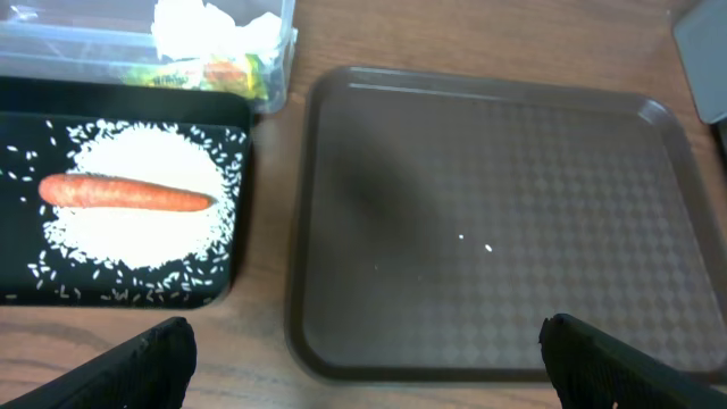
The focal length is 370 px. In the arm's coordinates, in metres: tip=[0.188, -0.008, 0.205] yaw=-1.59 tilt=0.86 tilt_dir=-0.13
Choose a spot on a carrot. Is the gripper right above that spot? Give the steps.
Carrot: at (69, 191)
Spot straight below the gripper: (331, 351)
Offset right in the image ≈ -0.216 m
Offset up in the image ≈ 0.117 m
Image right, in the arm's axes = (cos(yaw), sin(yaw)) = (cos(-1.59), sin(-1.59)) = (-0.019, -1.000)
Image up, in the arm's axes = (-sin(yaw), cos(yaw)) = (1.000, -0.019)
Move = offset right × image right + offset up × image up = -0.216 × (-0.019, -1.000) + 0.117 × (1.000, -0.019) = (0.121, 0.214) m
New position = tip + move = (0.188, -0.008) + (0.121, 0.214) = (0.309, 0.206) m
Distance to move = √(0.121² + 0.214²) = 0.246 m
Lined up (within 0.02 m)? 0.246 ≥ 0.02, so no
